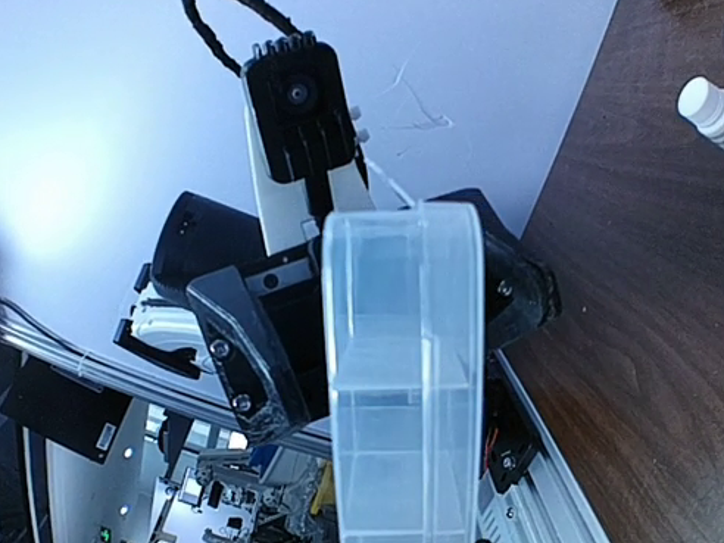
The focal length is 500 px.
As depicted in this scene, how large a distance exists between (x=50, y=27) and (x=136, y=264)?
0.366m

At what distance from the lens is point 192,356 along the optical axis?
0.490 metres

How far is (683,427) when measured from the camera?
0.813ft

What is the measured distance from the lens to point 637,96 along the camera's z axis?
41.2 cm

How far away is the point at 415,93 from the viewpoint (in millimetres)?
598

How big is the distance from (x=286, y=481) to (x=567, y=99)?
876 millimetres

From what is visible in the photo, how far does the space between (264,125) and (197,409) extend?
634 mm

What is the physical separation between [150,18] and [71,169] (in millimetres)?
233

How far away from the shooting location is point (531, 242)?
1.834ft

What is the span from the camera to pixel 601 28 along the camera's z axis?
1.837 feet

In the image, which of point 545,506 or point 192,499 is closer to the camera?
point 545,506

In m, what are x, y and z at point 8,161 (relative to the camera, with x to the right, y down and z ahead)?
(-0.528, -0.168, 0.605)

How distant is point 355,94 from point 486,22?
0.630 ft

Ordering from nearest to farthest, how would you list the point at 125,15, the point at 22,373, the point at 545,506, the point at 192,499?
the point at 545,506
the point at 125,15
the point at 22,373
the point at 192,499

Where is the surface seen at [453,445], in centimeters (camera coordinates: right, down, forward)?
(1.3, 2.4, 6.7)

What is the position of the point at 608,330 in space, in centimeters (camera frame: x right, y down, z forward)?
(19.6, 4.6, 36.2)

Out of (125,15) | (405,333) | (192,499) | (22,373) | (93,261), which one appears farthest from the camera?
(192,499)

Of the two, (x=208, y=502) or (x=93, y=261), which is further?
(x=208, y=502)

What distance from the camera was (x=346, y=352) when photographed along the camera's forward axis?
6.7 centimetres

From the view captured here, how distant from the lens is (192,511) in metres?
3.630

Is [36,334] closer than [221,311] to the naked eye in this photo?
No

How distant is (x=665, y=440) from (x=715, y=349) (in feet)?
0.215

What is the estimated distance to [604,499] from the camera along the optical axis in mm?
292
